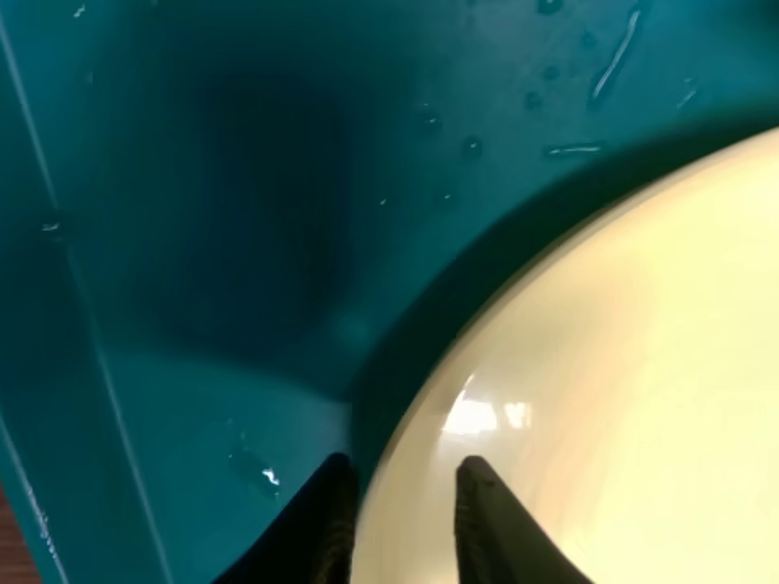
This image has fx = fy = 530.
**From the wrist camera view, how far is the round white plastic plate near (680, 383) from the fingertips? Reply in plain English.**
approx 2.6 inches

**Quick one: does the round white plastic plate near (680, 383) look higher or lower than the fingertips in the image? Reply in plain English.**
In the image, the round white plastic plate near (680, 383) appears higher than the fingertips.

